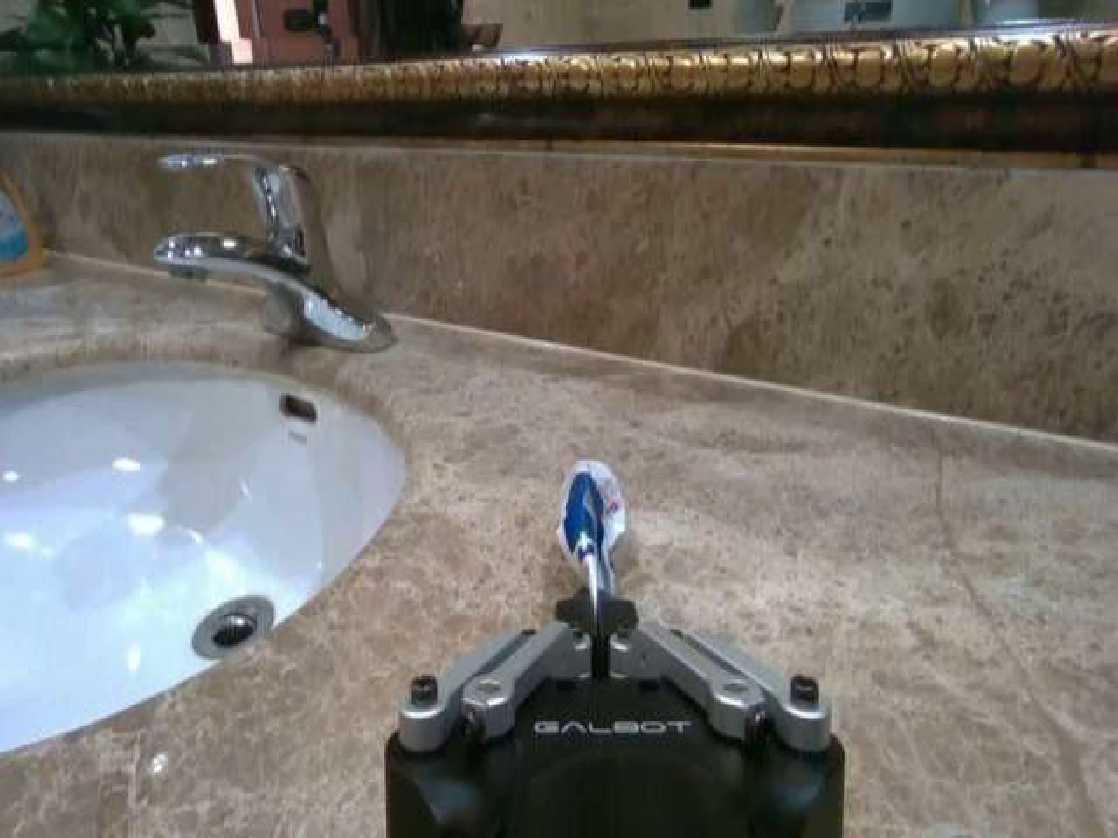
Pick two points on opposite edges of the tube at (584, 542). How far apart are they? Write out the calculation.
True size ~ 2.3 cm
Edges: (559, 539), (613, 547)
Size in pixels = sqrt((613 - 559)**2 + (547 - 539)**2) = 55 px
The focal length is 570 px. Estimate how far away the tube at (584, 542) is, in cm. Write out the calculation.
Distance from the camera = focal length * true size / size in pixels = 570 * 2.3 / 55 = 23.8 cm
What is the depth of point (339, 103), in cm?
53.8
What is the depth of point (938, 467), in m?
0.34
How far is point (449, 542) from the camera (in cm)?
28.8
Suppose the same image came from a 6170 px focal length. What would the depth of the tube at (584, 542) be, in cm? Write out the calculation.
Distance from the camera = focal length * true size / size in pixels = 6170 * 2.3 / 55 = 258.0 cm
